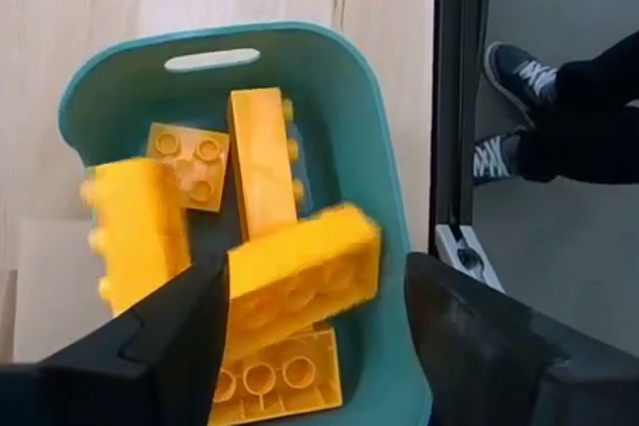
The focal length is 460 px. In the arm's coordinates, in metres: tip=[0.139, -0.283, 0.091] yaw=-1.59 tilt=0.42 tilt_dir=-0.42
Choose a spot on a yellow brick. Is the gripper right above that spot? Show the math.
Yellow brick: at (302, 270)
Where the gripper would land: (287, 258)
Offset right in the picture ≈ 0.005 m
Offset up in the picture ≈ -0.004 m
Picture right, in the arm's axes = (cos(yaw), sin(yaw)) = (cos(-1.59), sin(-1.59)) = (-0.019, -1.000)
Picture up, in the arm's axes = (-sin(yaw), cos(yaw)) = (1.000, -0.019)
Move = offset right · picture right + offset up · picture up = 0.005 · (-0.019, -1.000) + (-0.004) · (1.000, -0.019) = (-0.004, -0.005) m
Goal = tip + move = (0.139, -0.283) + (-0.004, -0.005) = (0.135, -0.288) m
Distance to move = √((-0.004)² + (-0.005)²) = 0.006 m
Lined up (within 0.02 m)? 0.006 < 0.02, so yes
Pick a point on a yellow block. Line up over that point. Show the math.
Yellow block: at (140, 239)
Where the gripper would land: (287, 258)
Offset right in the picture ≈ -0.048 m
Offset up in the picture ≈ 0.006 m
Picture right, in the arm's axes = (cos(yaw), sin(yaw)) = (cos(-1.59), sin(-1.59)) = (-0.019, -1.000)
Picture up, in the arm's axes = (-sin(yaw), cos(yaw)) = (1.000, -0.019)
Move = offset right · picture right + offset up · picture up = -0.048 · (-0.019, -1.000) + 0.006 · (1.000, -0.019) = (0.007, 0.048) m
Goal = tip + move = (0.139, -0.283) + (0.007, 0.048) = (0.146, -0.235) m
Distance to move = √(0.007² + 0.048²) = 0.049 m
Lined up before moving (within 0.02 m)? 0.049 ≥ 0.02, so no
